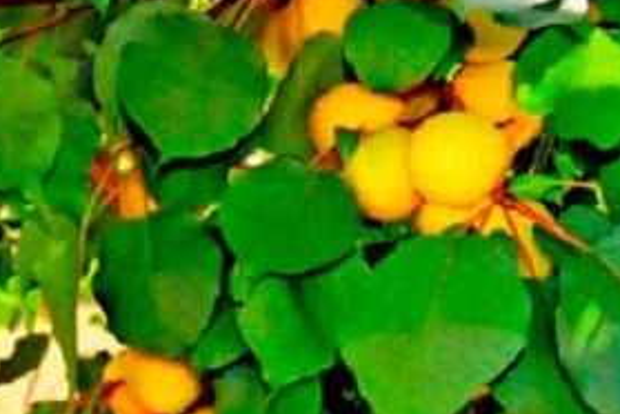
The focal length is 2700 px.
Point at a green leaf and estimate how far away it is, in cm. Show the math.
Position in the image: (434, 330)
Edge pixels: (374, 412), (501, 239)
Apparent size = √((501 - 374)² + (412 - 239)²) = 215 px
Physical size ≈ 7.9 cm
Distance = focal length × physical size / apparent size = 2700 × 7.9 / 215 = 99.2 cm
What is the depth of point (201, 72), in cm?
105.0
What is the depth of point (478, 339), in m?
0.988
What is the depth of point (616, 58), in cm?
102.6
